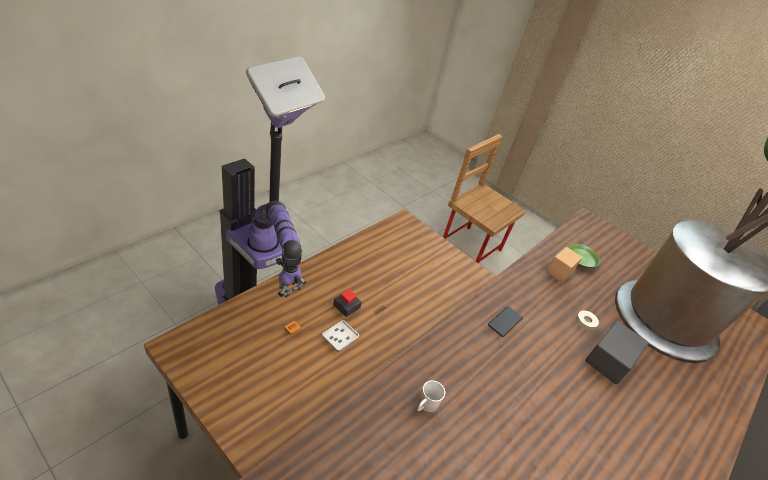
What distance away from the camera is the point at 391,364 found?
1978 millimetres

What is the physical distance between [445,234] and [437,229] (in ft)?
0.845

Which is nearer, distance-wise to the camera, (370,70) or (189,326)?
(189,326)

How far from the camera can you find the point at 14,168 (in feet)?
9.014

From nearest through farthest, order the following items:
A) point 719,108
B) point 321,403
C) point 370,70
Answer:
point 321,403
point 719,108
point 370,70

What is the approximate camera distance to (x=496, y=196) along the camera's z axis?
4117mm

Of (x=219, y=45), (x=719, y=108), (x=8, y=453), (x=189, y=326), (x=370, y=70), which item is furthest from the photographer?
(x=370, y=70)

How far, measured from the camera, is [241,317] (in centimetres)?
229.4

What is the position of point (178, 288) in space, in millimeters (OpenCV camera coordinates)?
(-1441, 340, 3406)

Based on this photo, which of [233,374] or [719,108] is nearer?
[233,374]

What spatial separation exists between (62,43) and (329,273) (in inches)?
73.19

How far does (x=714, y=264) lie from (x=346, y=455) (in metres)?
1.695

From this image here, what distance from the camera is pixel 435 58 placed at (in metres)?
5.066

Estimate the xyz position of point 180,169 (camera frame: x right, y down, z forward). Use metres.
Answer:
(-1.494, -0.517, 3.565)

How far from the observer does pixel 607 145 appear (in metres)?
4.085

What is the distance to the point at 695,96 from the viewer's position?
11.525 feet

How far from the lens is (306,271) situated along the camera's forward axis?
258.4 centimetres

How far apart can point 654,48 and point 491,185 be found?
6.399 feet

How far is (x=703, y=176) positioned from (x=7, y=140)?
458.5cm

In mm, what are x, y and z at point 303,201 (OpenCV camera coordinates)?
(-723, -346, 4360)

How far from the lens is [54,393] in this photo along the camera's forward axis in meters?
2.720

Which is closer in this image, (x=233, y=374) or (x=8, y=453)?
(x=233, y=374)

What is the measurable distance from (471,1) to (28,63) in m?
3.745
